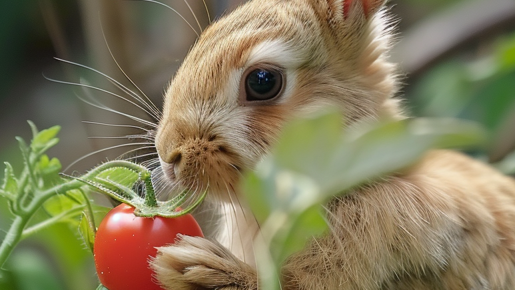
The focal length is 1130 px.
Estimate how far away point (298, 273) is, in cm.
36.2
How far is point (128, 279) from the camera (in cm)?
31.8
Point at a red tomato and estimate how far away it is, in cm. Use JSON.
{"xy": [135, 257], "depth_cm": 31.7}
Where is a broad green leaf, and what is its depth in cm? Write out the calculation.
Position in the image: (344, 157)
Endpoints: (245, 185), (474, 124)
Size in the image = √((474 - 245)² + (185 - 124)²) = 237 px
Physical size ≈ 4.9 cm
Distance = focal length × physical size / size in the image = 1130 × 4.9 / 237 = 23.4 cm
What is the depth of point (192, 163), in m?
0.367
